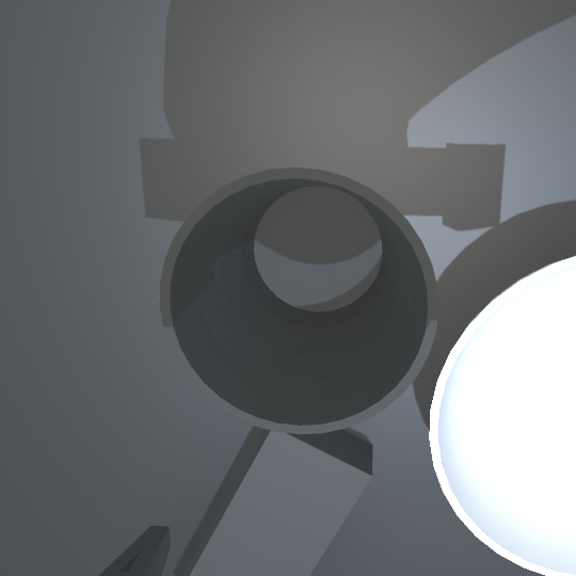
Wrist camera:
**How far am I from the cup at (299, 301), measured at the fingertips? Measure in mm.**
It measures 148 mm.

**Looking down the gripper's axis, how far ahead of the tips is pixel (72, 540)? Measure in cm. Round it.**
Pixel (72, 540): 15 cm.

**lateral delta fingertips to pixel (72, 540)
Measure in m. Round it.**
About 0.14 m left, I think.

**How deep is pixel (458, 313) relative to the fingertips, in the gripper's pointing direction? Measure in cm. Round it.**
Roughly 15 cm ahead of the tips.

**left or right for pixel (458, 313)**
Right.

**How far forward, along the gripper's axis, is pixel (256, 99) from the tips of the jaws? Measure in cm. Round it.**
Pixel (256, 99): 15 cm.

